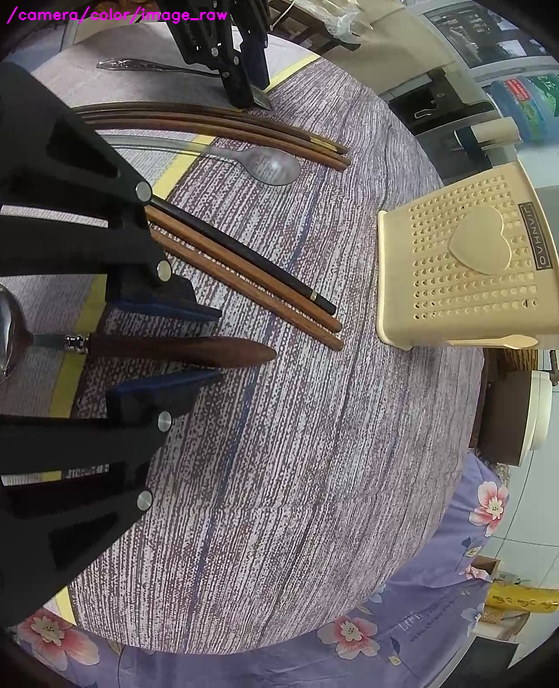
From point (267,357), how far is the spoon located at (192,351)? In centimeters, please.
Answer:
4.0
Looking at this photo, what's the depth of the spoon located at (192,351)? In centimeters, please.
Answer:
11.6
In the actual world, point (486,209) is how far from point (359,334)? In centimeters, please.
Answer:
14.5
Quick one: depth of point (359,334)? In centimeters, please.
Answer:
19.4
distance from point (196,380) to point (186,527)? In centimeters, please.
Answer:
9.1
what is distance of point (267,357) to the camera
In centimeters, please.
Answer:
13.8
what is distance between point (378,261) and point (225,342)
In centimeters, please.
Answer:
16.1
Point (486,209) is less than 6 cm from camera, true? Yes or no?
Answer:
no
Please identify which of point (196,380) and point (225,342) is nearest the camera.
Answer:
point (196,380)
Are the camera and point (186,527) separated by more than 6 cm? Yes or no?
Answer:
yes
